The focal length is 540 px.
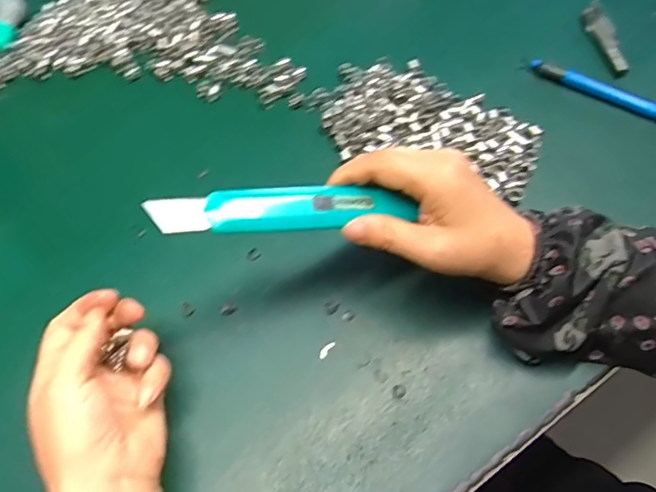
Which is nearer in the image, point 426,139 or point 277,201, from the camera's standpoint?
point 277,201

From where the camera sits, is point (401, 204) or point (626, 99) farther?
point (626, 99)

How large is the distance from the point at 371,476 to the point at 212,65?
36.6 centimetres

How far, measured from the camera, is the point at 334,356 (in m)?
0.358

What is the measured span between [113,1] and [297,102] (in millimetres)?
236

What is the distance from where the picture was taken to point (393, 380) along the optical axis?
35.0cm

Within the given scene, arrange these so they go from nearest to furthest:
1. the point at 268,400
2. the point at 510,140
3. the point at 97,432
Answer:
the point at 97,432 → the point at 268,400 → the point at 510,140

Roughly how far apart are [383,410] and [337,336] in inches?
2.22

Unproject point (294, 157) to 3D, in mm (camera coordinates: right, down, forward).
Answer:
(-27, -72, 441)

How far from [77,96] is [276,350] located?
30.2cm

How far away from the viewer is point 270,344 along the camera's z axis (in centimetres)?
37.1

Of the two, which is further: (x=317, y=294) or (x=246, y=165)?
(x=246, y=165)

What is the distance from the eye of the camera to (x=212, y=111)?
0.467 metres

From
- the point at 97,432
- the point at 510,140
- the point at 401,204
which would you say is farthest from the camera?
the point at 510,140

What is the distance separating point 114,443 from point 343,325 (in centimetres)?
15.8

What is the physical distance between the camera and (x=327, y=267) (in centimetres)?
38.2

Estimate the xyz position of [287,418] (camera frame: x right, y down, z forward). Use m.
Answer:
(-0.026, 0.110, 0.342)

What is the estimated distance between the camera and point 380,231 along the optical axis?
0.305m

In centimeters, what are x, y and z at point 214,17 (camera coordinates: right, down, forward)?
(-10.8, -21.7, 51.3)

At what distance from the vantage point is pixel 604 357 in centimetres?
34.3

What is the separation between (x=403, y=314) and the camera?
0.366m

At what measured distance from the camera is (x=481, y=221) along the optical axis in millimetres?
300

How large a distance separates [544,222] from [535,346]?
0.076 m
